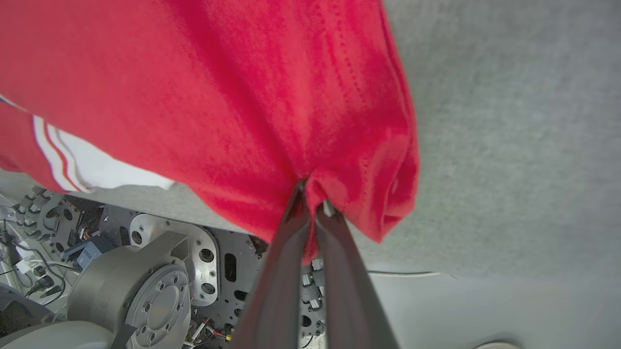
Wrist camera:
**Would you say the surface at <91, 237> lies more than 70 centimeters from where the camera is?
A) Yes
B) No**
B

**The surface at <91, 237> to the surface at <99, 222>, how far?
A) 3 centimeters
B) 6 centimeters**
A

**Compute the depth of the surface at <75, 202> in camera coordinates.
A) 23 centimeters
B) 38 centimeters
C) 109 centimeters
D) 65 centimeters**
B

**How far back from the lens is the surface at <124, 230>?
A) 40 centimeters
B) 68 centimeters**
A

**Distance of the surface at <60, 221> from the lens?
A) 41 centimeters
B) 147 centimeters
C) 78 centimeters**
A

